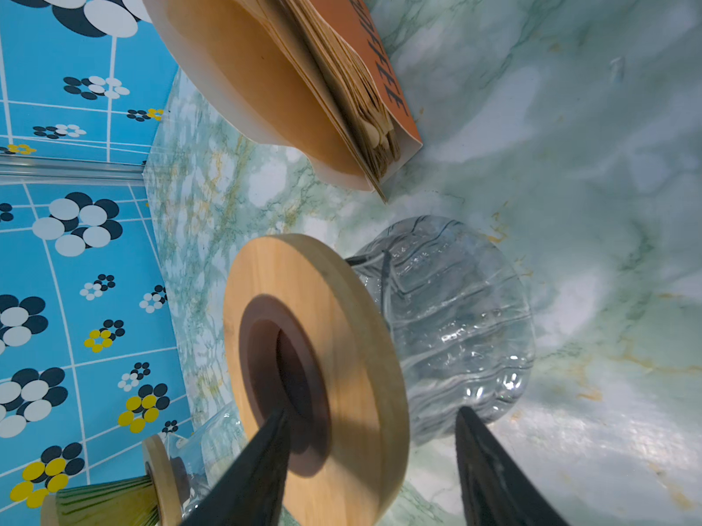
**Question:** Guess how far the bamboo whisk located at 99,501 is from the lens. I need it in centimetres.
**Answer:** 25.3 cm

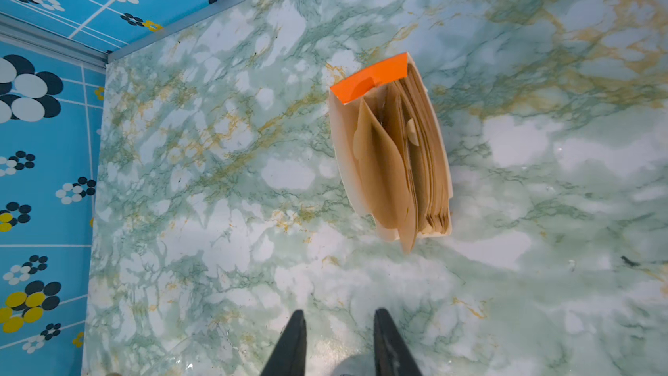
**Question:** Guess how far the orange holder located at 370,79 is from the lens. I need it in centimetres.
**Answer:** 16.9 cm

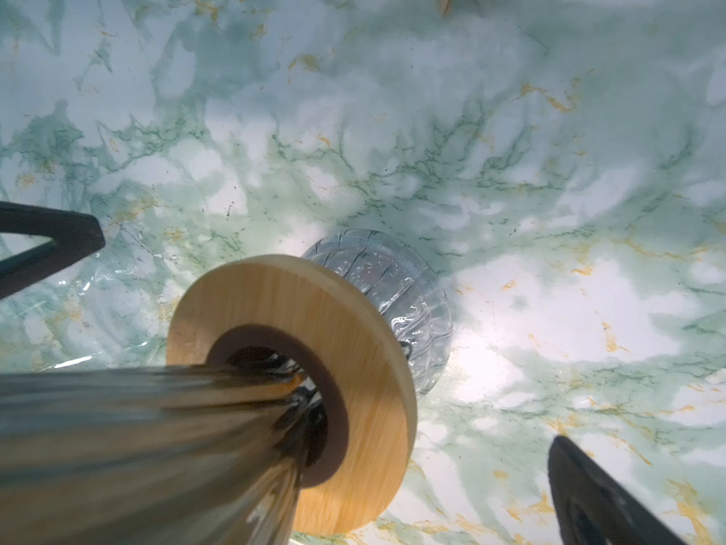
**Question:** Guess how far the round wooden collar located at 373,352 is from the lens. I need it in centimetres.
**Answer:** 9.4 cm

